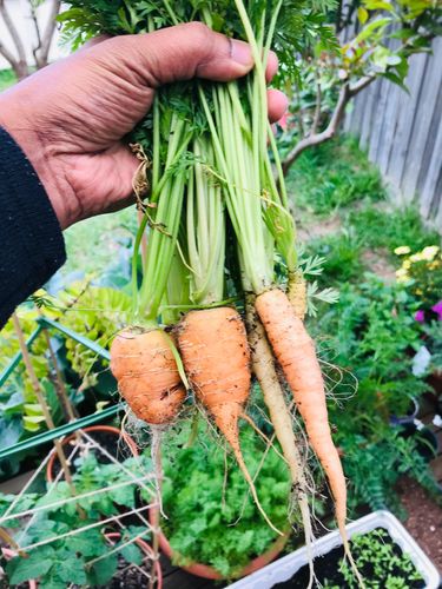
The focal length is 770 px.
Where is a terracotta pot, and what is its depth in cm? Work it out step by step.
Location: (210, 569)
Edge pixels: (159, 546), (272, 560)
Size in pixels = sqrt((272 - 159)^2 + (560 - 546)^2) = 114 px
Physical size ≈ 28.4 cm
Depth = focal length * physical size / size in pixels = 770 * 28.4 / 114 = 191.8 cm
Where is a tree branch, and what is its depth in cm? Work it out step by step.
Location: (332, 123)
Edge pixels: (283, 171), (371, 74)
Size in pixels = sqrt((371 - 283)^2 + (171 - 74)^2) = 131 px
Physical size ≈ 39.2 cm
Depth = focal length * physical size / size in pixels = 770 * 39.2 / 131 = 230.4 cm
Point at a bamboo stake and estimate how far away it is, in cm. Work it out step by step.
Location: (43, 401)
Edge pixels: (12, 316), (73, 492)
Size in pixels = sqrt((73 - 12)^2 + (492 - 316)^2) = 186 px
Physical size ≈ 40.4 cm
Depth = focal length * physical size / size in pixels = 770 * 40.4 / 186 = 167.2 cm
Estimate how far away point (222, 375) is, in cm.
147.5
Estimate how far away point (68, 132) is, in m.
1.530
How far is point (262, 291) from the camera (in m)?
1.453
